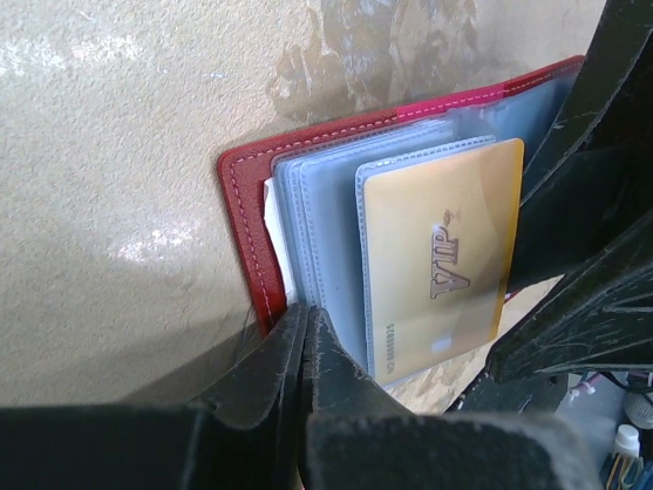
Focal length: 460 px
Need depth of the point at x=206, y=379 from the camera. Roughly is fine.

5 in

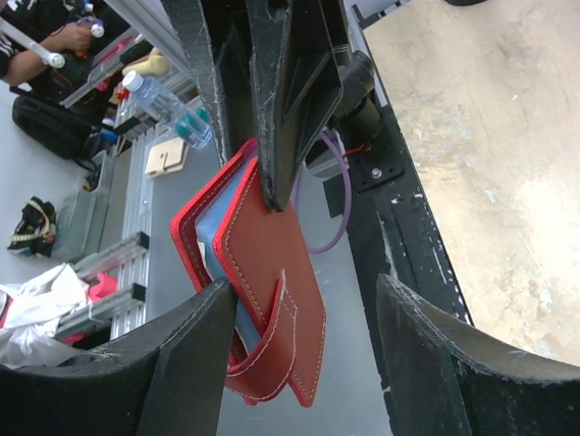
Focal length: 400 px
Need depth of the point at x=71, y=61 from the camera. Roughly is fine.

58 in

